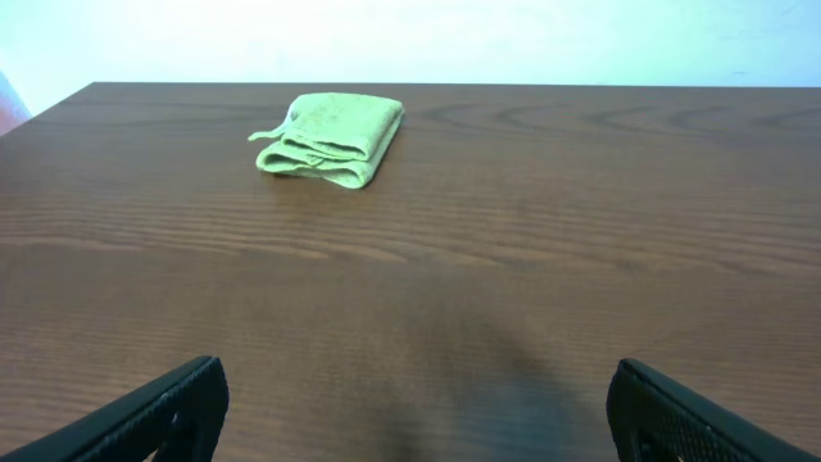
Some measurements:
Should the hand be moved left or right to match up with the cloth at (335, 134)?
left

Tell me the distance from the viewpoint to the cloth.
40.5cm

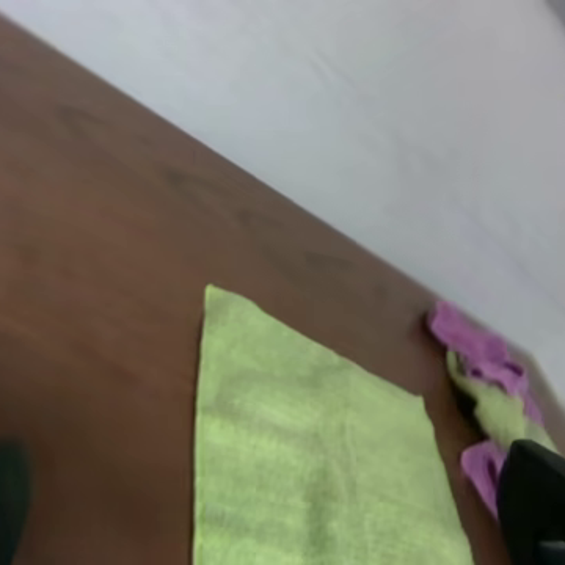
Should the hand be moved left or right to match up with the cloth at (324, 492)?
right

Tell me the distance from the viewpoint to the cloth at (324, 492).
38.2cm

